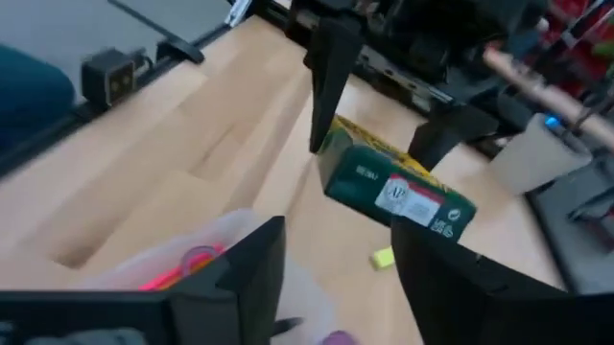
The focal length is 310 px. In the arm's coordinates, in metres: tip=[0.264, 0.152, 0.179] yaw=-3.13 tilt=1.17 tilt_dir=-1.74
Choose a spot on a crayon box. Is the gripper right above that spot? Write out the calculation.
Crayon box: pixel (393, 193)
Spot straight below the gripper: below the picture
Gap right in the picture ≈ 0.032 m
Gap up in the picture ≈ 0.029 m
Picture right, in the arm's axes = (cos(yaw), sin(yaw)) = (cos(-3.13), sin(-3.13)) = (-1.000, -0.012)
Picture up, in the arm's axes = (-sin(yaw), cos(yaw)) = (0.012, -1.000)
Move = gap right × picture right + gap up × picture up = 0.032 × (-1.000, -0.012) + 0.029 × (0.012, -1.000) = (-0.032, -0.029) m
Target = tip + move = (0.264, 0.152) + (-0.032, -0.029) = (0.232, 0.123) m
Length of the move = √((-0.032)² + (-0.029)²) = 0.043 m
Lined up (within 0.02 m)? 0.043 ≥ 0.02, so no
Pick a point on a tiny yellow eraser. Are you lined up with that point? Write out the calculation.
Tiny yellow eraser: pixel (383, 258)
Spot straight below the gripper: below the picture
Gap right in the picture ≈ 0.171 m
Gap up in the picture ≈ 0.125 m
Picture right, in the arm's axes = (cos(yaw), sin(yaw)) = (cos(-3.13), sin(-3.13)) = (-1.000, -0.012)
Picture up, in the arm's axes = (-sin(yaw), cos(yaw)) = (0.012, -1.000)
Move = gap right × picture right + gap up × picture up = 0.171 × (-1.000, -0.012) + 0.125 × (0.012, -1.000) = (-0.170, -0.127) m
Target = tip + move = (0.264, 0.152) + (-0.170, -0.127) = (0.094, 0.025) m
Length of the move = √((-0.170)² + (-0.127)²) = 0.212 m
Lined up (within 0.02 m)? 0.212 ≥ 0.02, so no
